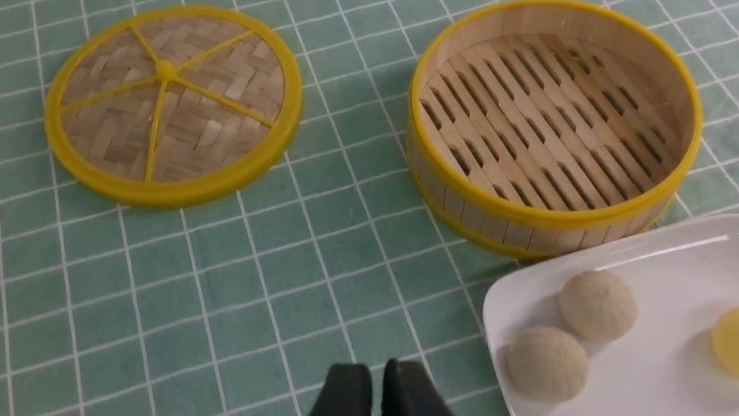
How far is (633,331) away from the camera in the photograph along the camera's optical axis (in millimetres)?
527

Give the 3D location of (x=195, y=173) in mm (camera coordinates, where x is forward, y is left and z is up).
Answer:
(587, 142, 28)

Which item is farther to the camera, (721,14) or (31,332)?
(721,14)

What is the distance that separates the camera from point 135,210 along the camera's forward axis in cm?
59.0

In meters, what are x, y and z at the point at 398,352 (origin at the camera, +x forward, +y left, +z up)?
(0.524, -0.021, -0.105)

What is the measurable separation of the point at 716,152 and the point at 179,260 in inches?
17.76

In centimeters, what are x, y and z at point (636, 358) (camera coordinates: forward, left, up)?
(51.7, -18.8, -10.6)

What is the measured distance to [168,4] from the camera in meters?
0.72

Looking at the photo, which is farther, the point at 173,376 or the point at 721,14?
the point at 721,14

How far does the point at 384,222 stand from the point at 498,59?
17.9cm

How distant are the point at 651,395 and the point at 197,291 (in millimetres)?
334

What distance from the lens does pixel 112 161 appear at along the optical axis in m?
0.59

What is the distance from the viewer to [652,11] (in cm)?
71.2

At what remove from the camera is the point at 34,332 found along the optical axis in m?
0.53

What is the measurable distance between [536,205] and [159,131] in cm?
31.1

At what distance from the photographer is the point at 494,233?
54.4cm

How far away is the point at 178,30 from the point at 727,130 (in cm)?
48.8

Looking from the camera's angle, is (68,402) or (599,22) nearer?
(68,402)

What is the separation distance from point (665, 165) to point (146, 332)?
0.41 meters

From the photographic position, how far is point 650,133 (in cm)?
59.0

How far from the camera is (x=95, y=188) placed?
0.59 meters
